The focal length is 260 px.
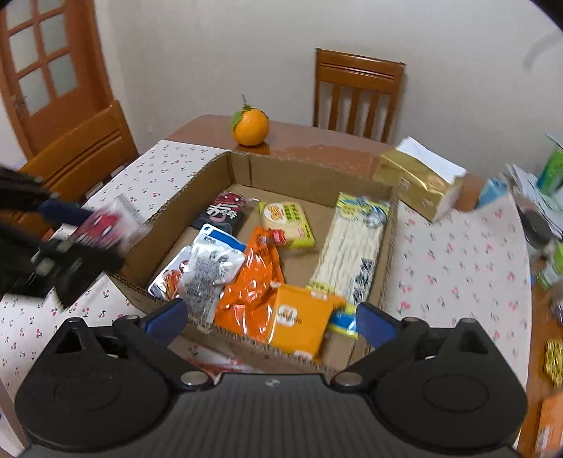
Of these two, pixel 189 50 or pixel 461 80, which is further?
pixel 189 50

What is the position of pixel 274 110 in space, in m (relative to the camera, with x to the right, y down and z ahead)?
(0.012, -0.678, 1.230)

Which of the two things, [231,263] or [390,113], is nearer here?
[231,263]

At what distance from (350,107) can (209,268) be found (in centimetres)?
105.0

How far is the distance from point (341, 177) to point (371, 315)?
0.250 metres

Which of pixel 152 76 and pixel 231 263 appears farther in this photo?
pixel 152 76

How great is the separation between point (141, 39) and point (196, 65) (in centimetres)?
50.5

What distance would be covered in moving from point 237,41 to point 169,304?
4.446 ft

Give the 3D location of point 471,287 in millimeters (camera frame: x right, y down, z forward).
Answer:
(270, 62, 276)

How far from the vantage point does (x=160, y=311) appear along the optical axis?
10.8cm

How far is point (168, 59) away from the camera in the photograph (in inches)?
47.03

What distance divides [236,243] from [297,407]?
262 mm

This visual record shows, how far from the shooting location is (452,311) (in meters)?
0.256

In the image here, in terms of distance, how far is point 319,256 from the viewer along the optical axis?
0.921ft

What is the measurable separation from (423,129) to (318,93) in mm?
505

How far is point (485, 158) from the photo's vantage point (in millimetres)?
885

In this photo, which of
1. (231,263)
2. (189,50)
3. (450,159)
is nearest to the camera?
(231,263)

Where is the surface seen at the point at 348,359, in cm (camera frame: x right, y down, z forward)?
(7.2, 11.0, 22.3)

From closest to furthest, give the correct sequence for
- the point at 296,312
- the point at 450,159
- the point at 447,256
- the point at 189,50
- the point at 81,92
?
the point at 296,312 → the point at 447,256 → the point at 450,159 → the point at 189,50 → the point at 81,92

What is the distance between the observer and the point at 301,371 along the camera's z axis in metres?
0.175

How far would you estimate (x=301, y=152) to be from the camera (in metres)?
0.500

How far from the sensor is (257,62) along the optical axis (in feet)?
3.481

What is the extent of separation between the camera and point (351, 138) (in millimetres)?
545
